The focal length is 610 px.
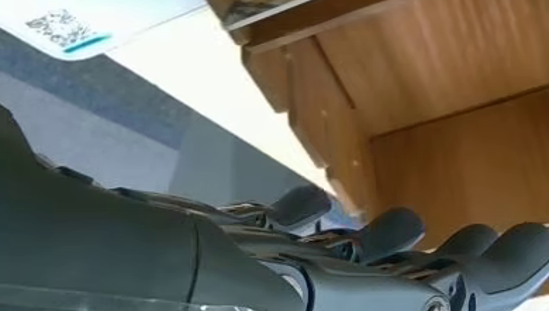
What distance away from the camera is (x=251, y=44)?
17.0 centimetres

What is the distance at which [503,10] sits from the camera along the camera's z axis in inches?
7.90

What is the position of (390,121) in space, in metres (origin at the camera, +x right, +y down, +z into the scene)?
(0.048, -0.014, 0.243)

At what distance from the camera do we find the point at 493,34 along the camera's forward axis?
0.208 metres

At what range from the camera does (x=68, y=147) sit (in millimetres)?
2292

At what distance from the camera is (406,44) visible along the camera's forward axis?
21.5cm

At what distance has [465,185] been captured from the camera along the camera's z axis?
226 mm

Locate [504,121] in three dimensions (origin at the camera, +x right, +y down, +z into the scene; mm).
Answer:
(90, -13, 226)

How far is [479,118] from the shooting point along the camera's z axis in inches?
9.10

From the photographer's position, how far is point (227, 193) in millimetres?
1324

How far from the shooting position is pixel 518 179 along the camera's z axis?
0.215m
